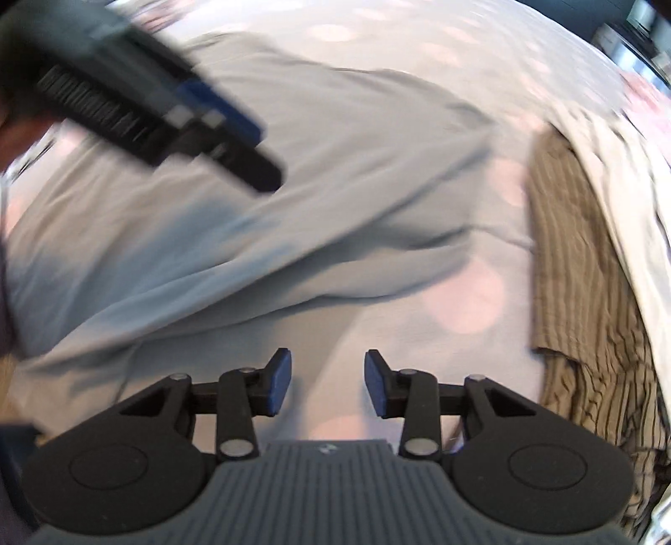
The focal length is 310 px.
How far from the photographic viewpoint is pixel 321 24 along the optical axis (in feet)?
1.234

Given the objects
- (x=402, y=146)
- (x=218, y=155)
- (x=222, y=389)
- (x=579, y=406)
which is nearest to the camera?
(x=222, y=389)

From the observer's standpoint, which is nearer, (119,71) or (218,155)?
(119,71)

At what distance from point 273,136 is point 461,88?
0.823ft

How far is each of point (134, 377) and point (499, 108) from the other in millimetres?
465

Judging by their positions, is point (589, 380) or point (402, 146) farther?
point (402, 146)

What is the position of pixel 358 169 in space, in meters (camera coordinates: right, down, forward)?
(0.021, -0.094, 0.251)

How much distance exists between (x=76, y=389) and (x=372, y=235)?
260mm

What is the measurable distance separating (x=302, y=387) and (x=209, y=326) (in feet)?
0.238

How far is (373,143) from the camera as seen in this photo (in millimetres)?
264

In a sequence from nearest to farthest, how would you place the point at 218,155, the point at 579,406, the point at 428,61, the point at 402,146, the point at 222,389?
the point at 222,389, the point at 218,155, the point at 579,406, the point at 402,146, the point at 428,61

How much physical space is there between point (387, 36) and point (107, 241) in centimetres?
46.2

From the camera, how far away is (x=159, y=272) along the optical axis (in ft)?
0.683

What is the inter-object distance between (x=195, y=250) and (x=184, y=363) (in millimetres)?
83

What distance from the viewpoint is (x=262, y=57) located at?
32.3cm

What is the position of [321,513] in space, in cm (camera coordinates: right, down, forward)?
(-0.2, 3.7, 4.0)

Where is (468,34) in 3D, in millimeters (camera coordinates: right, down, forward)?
(255, -464, 412)

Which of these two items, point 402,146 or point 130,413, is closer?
point 130,413

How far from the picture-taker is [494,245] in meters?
0.227

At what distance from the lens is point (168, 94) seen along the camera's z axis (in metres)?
0.080

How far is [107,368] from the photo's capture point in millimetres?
181

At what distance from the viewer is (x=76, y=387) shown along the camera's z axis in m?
0.173

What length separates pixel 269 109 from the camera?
0.912 feet
